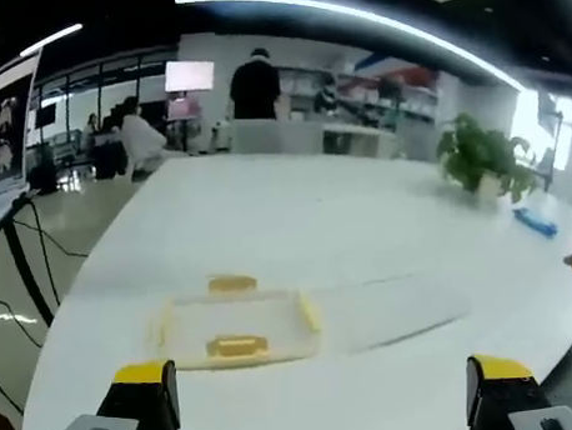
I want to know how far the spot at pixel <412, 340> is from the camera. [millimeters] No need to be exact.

approximately 253 mm

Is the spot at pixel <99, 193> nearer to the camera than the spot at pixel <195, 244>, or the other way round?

the spot at pixel <195, 244>

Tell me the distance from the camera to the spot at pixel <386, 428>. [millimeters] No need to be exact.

approximately 160 mm

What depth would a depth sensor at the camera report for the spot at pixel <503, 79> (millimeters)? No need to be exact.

approximately 3388 mm

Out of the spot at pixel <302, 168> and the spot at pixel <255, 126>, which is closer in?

the spot at pixel <302, 168>

